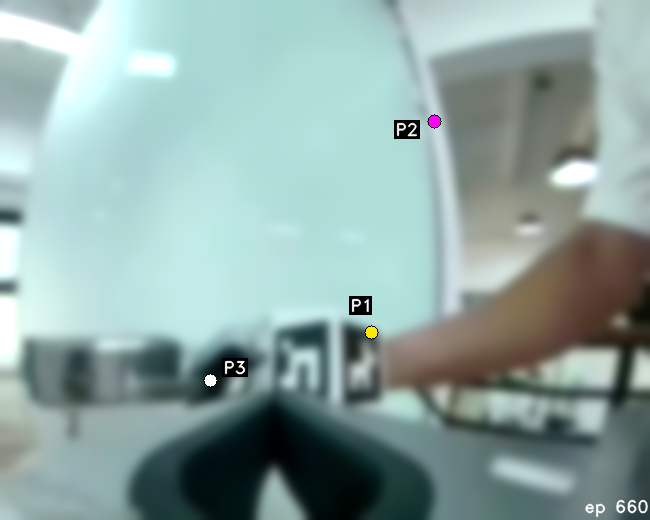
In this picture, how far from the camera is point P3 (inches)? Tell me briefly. It's 8.9 in away.
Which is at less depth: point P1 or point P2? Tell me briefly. point P1
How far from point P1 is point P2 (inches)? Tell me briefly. It's about 35.6 in.
